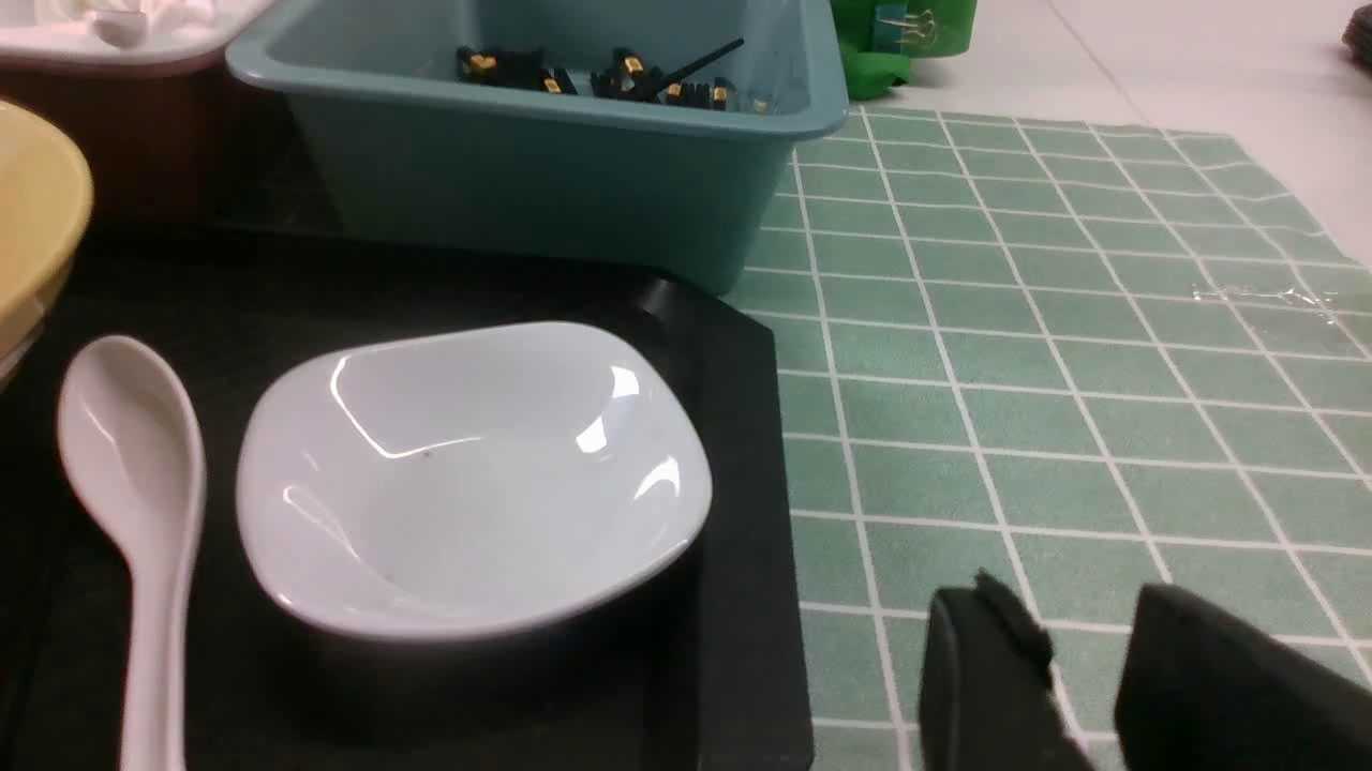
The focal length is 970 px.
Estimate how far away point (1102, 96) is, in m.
0.663
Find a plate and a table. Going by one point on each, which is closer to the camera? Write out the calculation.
Plate: at (471, 481), depth ≈ 31.3 cm
Table: at (1018, 428), depth ≈ 37.4 cm
Depths: 31.3 < 37.4
Closer to the camera: plate
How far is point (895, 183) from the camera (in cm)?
53.5
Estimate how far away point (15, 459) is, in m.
0.311
